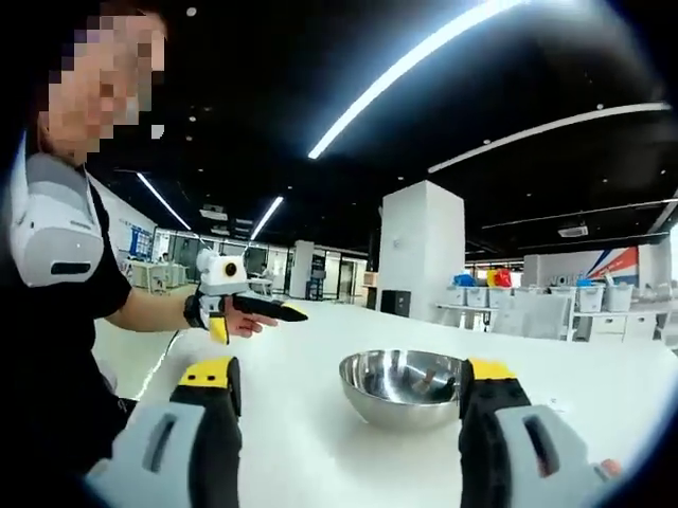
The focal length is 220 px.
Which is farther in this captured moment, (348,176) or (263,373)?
(348,176)

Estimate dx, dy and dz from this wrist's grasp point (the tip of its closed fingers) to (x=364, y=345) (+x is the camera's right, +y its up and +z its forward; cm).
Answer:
(3.9, -24.5, 56.7)

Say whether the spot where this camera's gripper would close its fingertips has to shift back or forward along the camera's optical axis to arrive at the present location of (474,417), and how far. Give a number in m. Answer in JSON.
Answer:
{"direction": "back", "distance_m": 0.072}

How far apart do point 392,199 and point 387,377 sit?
3.737m

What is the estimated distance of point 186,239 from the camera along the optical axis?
17.735ft

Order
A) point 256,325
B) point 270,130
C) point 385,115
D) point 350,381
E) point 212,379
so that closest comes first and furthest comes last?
point 212,379, point 350,381, point 256,325, point 385,115, point 270,130

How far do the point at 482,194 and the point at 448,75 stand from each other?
2.585m

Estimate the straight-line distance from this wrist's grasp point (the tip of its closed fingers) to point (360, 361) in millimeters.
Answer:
219

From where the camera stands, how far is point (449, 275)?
10.349 feet

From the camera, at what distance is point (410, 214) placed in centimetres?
335.4

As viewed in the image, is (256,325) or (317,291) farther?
(317,291)

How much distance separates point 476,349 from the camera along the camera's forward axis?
623 mm

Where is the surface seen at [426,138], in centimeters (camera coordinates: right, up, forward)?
(97.7, 148.9, 244.5)

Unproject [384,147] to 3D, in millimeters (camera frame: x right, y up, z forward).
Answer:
(470, 1466, 2777)

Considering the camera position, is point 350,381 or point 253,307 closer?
point 350,381

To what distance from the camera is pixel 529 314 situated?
0.968m

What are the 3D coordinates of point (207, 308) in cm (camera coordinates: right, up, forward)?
(-21.2, -8.0, 27.7)

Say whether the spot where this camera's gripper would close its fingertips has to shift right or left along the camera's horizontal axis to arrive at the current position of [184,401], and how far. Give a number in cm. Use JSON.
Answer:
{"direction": "left", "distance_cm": 7.1}

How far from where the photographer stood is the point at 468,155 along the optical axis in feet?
8.235

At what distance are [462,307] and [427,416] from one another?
2542 millimetres

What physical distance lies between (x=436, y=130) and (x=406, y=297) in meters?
2.244

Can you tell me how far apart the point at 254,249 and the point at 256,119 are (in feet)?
14.065

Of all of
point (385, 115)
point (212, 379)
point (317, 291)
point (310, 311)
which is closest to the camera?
point (212, 379)

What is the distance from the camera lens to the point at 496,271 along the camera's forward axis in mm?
2075

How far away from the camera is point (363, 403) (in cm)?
20.7

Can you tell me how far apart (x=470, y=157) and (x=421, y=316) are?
235.1 cm

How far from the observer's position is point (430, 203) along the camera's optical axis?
3.129m
